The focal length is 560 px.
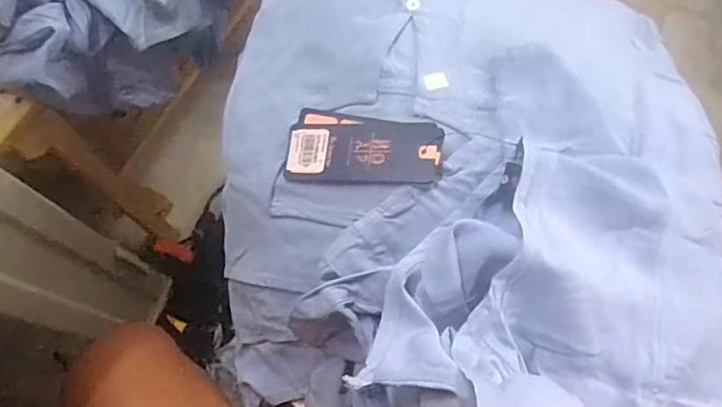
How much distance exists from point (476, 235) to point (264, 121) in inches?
8.12

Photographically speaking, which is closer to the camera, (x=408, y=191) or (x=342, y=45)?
(x=408, y=191)

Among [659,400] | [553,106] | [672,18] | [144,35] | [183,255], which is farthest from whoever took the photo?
[672,18]

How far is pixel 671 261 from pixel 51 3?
1.907 ft

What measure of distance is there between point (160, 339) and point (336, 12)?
12.58 inches

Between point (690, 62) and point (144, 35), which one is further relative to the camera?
point (690, 62)

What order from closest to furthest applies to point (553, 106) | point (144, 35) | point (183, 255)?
point (553, 106) → point (144, 35) → point (183, 255)

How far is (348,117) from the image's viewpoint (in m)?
0.42

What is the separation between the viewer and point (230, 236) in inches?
18.52

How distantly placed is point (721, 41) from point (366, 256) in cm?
105.0

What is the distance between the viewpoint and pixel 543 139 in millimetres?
401

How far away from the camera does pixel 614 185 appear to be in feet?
1.20

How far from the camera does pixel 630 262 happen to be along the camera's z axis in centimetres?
36.1

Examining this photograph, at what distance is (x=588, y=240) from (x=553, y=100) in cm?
10.9

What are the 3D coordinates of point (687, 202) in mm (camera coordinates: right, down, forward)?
(226, -1, 386)

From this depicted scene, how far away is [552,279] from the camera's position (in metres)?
0.33

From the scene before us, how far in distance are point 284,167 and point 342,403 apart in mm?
182

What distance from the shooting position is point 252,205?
448 millimetres

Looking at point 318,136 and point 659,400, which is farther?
point 318,136

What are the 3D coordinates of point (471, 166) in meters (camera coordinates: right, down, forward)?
(0.079, -0.027, 0.399)

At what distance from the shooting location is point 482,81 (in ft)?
1.37

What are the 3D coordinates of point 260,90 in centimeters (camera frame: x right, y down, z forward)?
(-8.4, -9.5, 46.7)

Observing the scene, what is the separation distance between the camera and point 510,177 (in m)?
0.37
